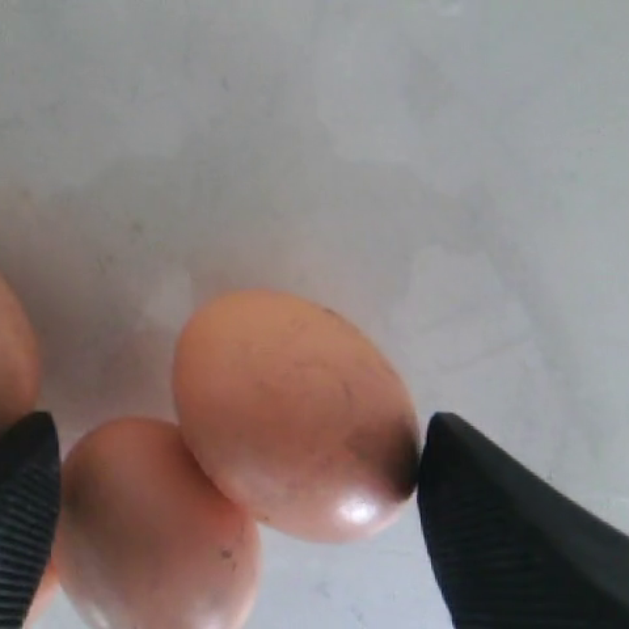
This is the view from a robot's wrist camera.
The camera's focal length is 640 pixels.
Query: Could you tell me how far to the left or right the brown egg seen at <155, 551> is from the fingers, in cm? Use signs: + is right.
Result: -1.6
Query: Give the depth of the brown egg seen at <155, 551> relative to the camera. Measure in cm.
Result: 11.6
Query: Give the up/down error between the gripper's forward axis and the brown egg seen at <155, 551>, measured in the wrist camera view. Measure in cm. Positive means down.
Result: 1.3
